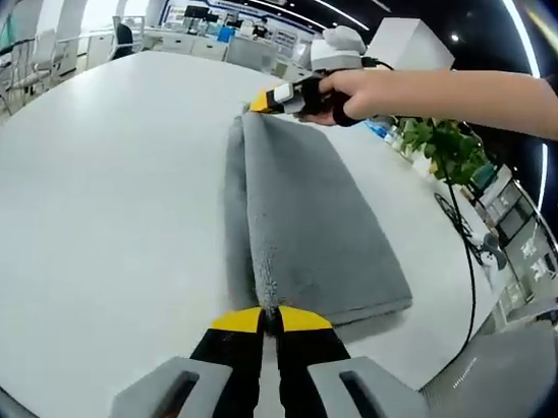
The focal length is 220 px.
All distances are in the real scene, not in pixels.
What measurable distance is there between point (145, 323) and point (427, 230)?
1.596ft

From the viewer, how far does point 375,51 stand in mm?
2742

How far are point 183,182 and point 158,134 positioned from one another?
4.07 inches

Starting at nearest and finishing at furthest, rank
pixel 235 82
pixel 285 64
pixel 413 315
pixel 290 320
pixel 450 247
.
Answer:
pixel 290 320, pixel 413 315, pixel 450 247, pixel 235 82, pixel 285 64

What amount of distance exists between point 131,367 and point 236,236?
0.136 meters

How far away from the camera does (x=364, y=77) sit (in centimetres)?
19.3

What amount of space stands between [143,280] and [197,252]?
0.160 feet

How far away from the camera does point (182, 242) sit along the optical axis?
157 mm

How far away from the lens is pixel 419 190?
55.4cm

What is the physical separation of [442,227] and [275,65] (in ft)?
8.498

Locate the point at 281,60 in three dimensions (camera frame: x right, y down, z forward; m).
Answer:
(0.032, -1.952, 2.349)

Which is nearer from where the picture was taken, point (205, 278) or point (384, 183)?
point (205, 278)

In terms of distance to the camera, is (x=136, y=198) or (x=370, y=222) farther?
(x=370, y=222)

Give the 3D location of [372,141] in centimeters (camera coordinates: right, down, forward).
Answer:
(33.8, -24.4, 70.6)

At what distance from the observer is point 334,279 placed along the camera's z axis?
0.541 feet

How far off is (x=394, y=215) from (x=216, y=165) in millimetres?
306

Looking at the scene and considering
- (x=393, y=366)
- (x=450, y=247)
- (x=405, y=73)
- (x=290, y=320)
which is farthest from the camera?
(x=450, y=247)

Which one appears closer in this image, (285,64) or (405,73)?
(405,73)

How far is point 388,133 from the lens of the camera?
83.7 centimetres

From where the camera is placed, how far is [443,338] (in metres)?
0.184

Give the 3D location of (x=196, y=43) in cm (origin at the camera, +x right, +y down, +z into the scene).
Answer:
(-97.3, -195.0, 183.5)

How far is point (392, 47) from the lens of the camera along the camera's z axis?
7.759ft

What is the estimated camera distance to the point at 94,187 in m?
0.148
